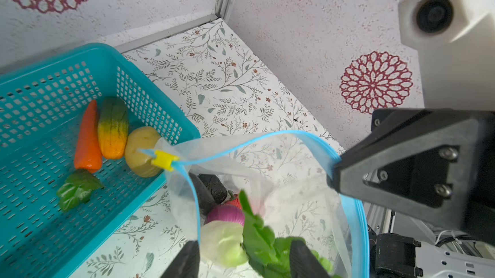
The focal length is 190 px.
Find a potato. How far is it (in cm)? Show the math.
Pixel: (144, 138)
Edges: (142, 127), (142, 177)
Span in pixels = 177 − 127 = 50 px
Physical span ≈ 8.9 cm
Distance from the camera = focal length × physical span / span in pixels = 190 × 8.9 / 50 = 33.8 cm
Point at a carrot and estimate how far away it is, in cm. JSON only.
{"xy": [88, 152], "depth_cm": 33.2}
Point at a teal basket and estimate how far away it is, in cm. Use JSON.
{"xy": [43, 241], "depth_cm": 29.5}
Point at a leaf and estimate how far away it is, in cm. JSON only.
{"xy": [149, 254], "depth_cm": 33.9}
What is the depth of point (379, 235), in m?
0.41
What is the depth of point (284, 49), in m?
0.65
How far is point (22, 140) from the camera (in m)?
0.32
